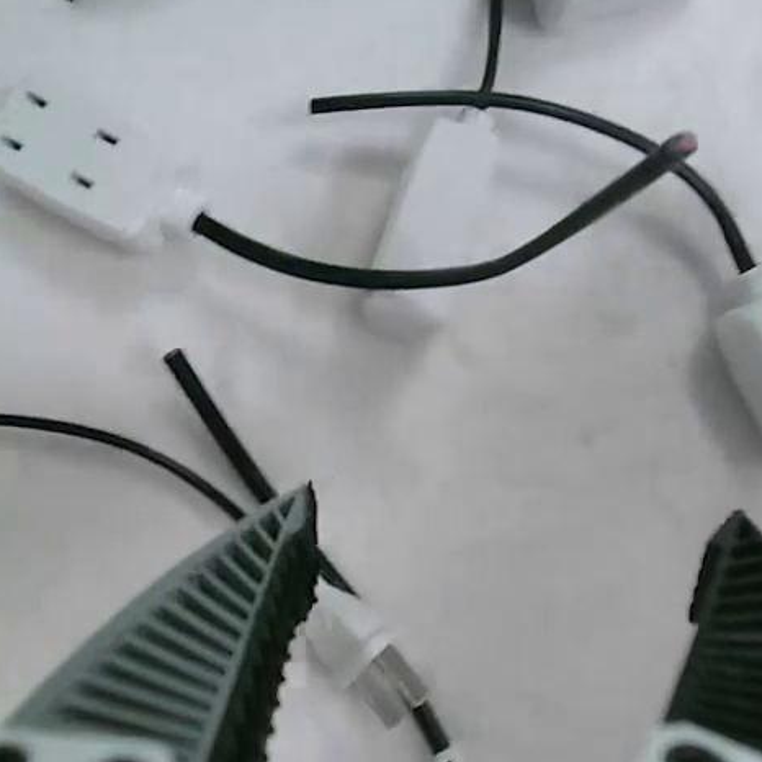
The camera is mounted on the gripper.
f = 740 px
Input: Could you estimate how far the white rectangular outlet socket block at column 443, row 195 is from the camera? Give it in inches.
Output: The depth is 7.0 in.
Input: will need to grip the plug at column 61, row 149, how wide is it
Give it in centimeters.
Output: 2.8 cm
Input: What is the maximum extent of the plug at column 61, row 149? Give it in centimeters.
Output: Roughly 5.6 cm.
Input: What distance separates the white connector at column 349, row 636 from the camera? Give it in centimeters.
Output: About 19.0 cm from the camera.
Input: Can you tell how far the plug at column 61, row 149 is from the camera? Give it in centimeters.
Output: I'd estimate 18.4 cm.
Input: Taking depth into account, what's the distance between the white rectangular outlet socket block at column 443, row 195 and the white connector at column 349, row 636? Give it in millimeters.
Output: My estimate is 114 mm.
